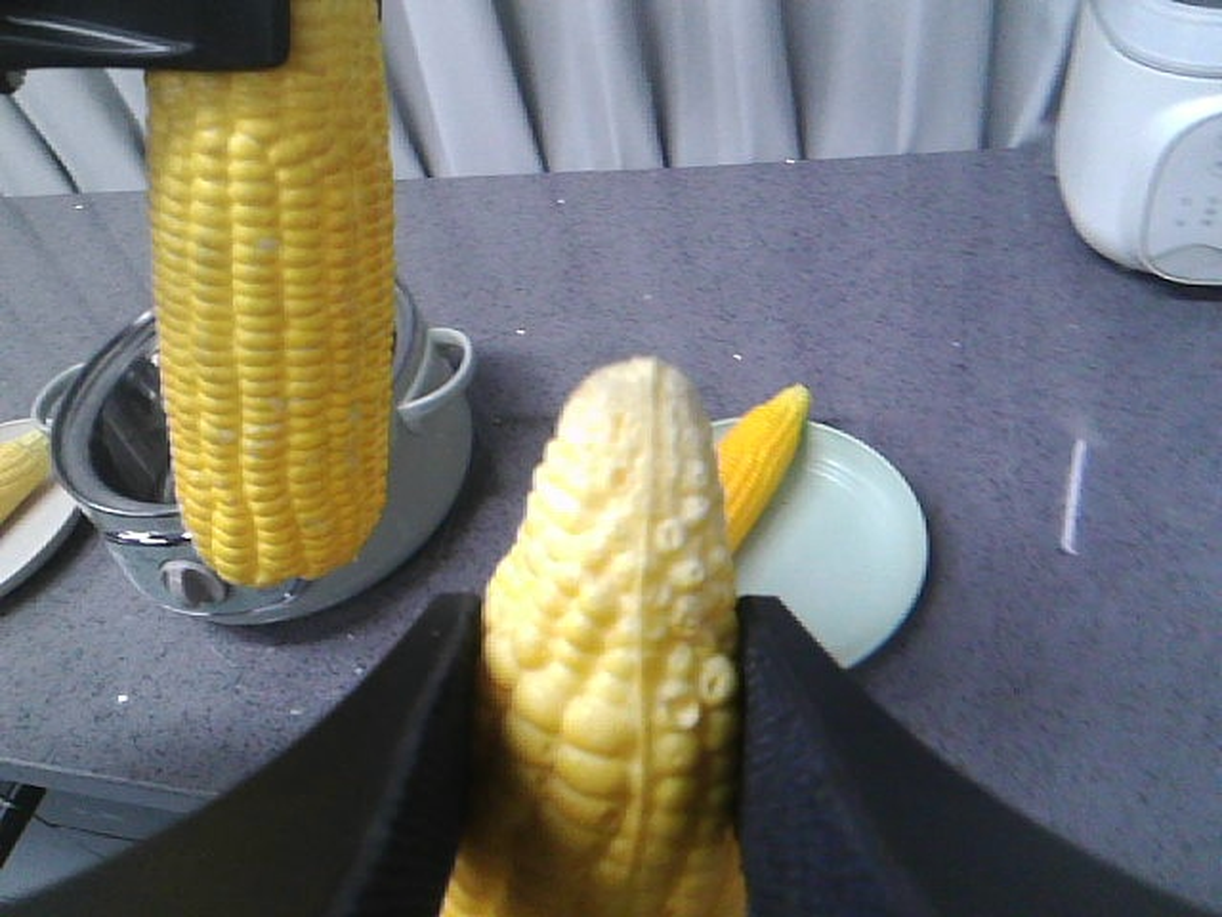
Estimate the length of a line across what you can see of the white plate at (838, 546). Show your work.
Real size ≈ 10.1 cm
Endpoints: (768, 508), (919, 590)
Size in pixels = √((919 − 768)² + (590 − 508)²) = 172 px
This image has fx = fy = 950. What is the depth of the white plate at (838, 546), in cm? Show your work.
Distance = focal length × real size ÷ size in pixels = 950 × 10.1 ÷ 172 = 55.8 cm
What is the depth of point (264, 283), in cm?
18.5
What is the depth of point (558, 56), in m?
0.865
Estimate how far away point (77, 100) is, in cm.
99.2
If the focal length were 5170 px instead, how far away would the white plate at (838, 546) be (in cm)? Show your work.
Distance = focal length × real size ÷ size in pixels = 5170 × 10.1 ÷ 172 = 303.6 cm
